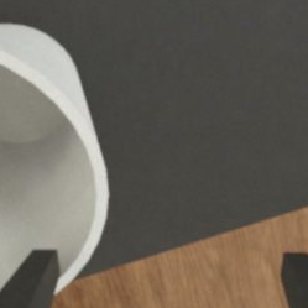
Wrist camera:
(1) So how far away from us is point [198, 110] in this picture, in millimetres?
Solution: Close to 202mm.
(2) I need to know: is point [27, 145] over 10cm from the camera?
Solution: yes
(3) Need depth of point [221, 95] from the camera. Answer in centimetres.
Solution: Close to 19.9cm.
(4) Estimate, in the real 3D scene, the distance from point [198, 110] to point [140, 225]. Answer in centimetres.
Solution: About 7.7cm apart.
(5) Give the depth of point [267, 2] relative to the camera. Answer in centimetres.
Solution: Around 17.9cm.
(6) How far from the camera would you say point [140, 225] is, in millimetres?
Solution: It's about 231mm away.
